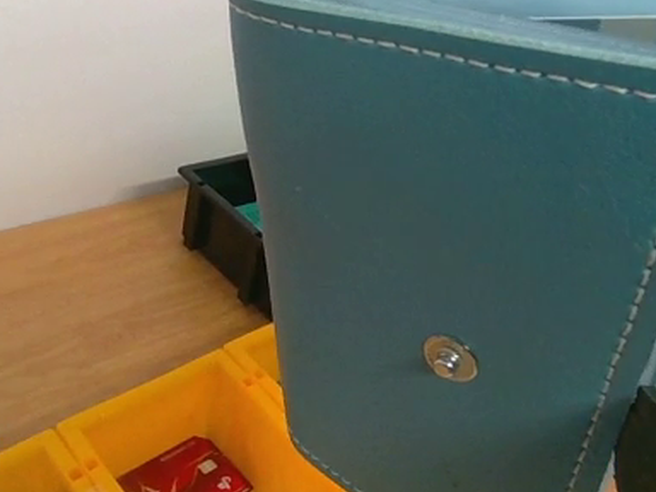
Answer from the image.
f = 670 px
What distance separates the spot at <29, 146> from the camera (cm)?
60 centimeters

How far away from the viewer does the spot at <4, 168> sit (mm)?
591 millimeters

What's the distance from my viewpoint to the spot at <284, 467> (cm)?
43 centimeters

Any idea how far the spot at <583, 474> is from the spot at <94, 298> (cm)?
53 centimeters

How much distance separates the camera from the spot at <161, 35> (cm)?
63 centimeters

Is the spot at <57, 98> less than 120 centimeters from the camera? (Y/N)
Y

